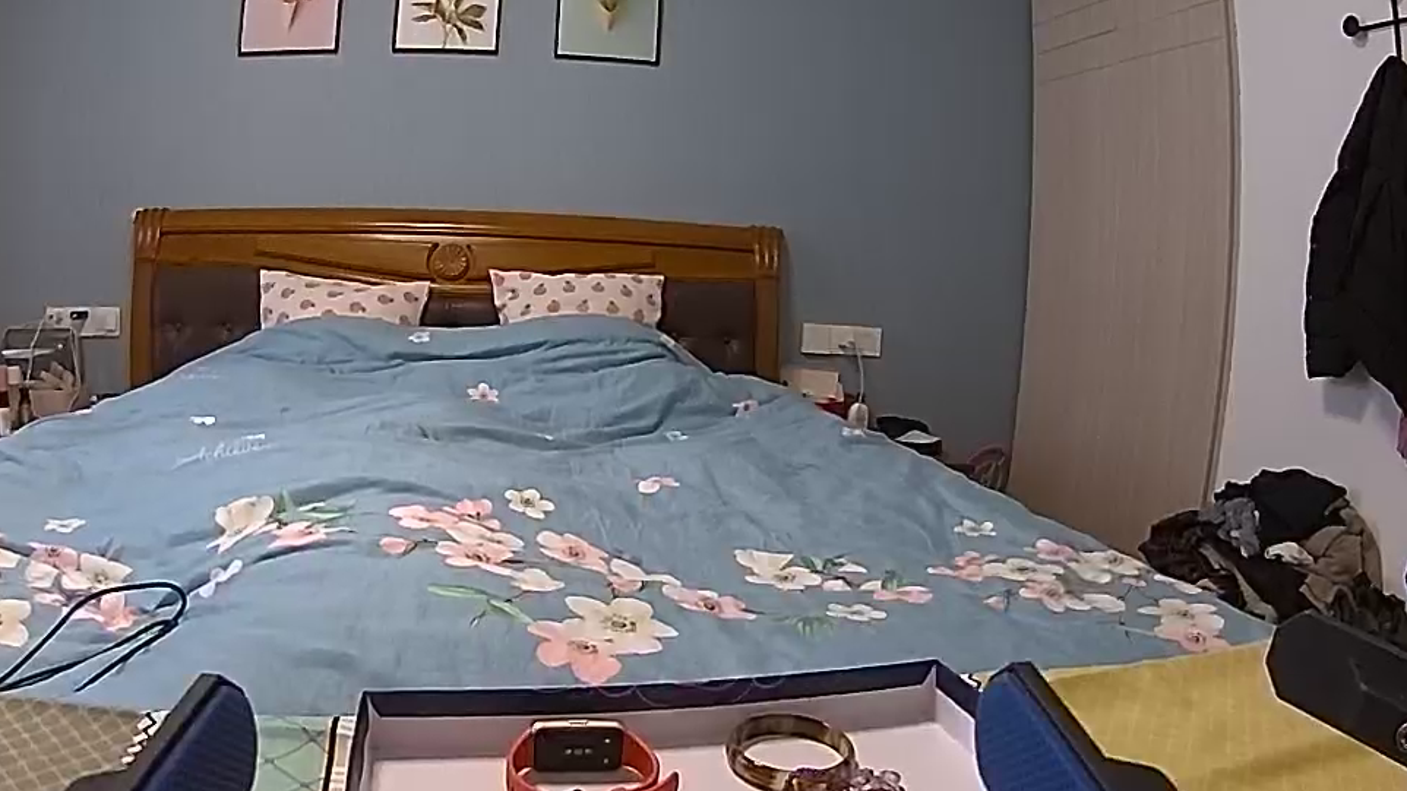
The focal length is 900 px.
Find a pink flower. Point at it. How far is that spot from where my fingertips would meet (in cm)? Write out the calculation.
Where the fingertips would meet: pixel (612, 658), depth ≈ 13.1 cm
Pink flower: pixel (568, 645), depth ≈ 65.9 cm
Ahead = object depth - fingertip depth = 65.9 - 13.1 = 52.8 cm
Right of the fingertips ≈ -3.4 cm
Down from the fingertips ≈ 13.1 cm
Distance = √(ahead² + right² + down²) = √(52.8² + (-3.4)² + 13.1²) = 54.5 cm
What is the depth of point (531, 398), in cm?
187.3
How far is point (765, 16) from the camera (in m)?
2.44
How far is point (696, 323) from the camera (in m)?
2.40
